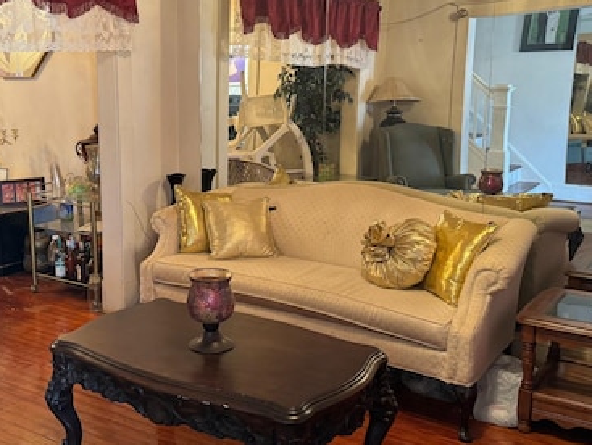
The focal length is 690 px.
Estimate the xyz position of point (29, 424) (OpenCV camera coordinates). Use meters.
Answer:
(-1.17, 0.89, 2.97)

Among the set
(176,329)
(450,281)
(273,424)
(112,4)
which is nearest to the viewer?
(273,424)

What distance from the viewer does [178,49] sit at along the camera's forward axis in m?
4.50

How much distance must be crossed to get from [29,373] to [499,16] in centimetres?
300

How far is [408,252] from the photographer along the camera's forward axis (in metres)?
3.33

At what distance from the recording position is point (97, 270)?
4.53 metres

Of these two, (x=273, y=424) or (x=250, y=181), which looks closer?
(x=273, y=424)

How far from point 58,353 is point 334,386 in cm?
105

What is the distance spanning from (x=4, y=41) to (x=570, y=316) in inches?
117

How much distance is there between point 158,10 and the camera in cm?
435

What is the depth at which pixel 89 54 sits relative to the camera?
5.15 meters

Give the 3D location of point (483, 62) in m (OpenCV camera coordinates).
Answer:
(0.95, -0.82, 3.62)

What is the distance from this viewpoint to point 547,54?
11.4 ft

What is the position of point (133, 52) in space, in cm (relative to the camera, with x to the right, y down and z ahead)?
(-102, -107, 421)

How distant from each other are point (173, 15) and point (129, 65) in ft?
1.71

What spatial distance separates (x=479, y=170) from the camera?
3719 millimetres

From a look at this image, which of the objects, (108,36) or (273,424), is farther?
(108,36)

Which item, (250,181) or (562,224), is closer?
(562,224)

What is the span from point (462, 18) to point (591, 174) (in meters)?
1.01

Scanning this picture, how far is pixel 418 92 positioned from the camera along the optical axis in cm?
385

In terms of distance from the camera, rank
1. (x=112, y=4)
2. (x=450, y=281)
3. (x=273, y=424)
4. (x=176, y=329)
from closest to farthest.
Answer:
(x=273, y=424), (x=176, y=329), (x=450, y=281), (x=112, y=4)

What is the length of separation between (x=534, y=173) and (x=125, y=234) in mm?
2419

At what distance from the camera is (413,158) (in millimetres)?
3932
